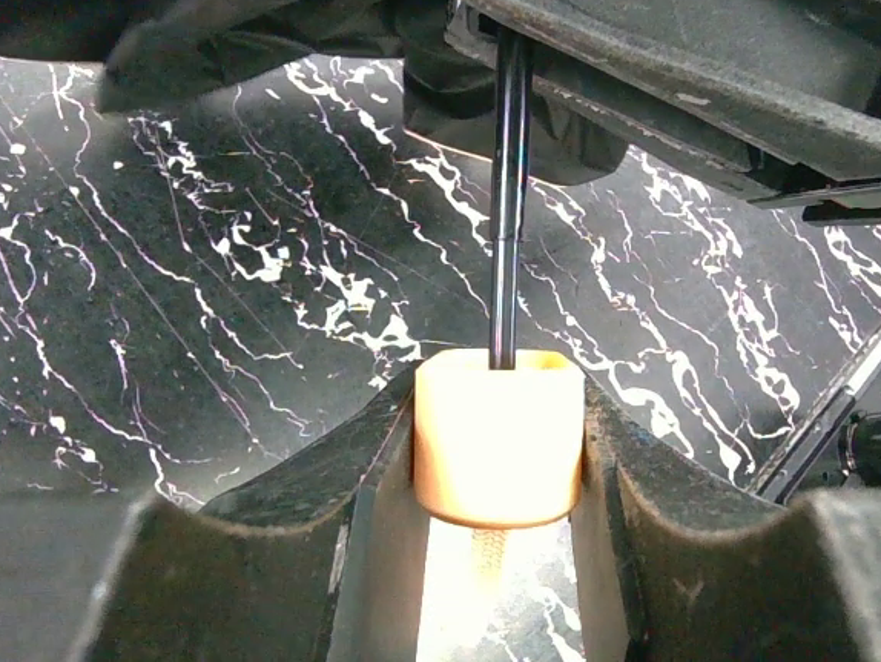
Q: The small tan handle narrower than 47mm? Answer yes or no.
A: yes
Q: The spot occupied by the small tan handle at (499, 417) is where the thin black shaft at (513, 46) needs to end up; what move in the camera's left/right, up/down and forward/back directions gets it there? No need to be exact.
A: left: 2mm, down: 68mm and back: 13mm
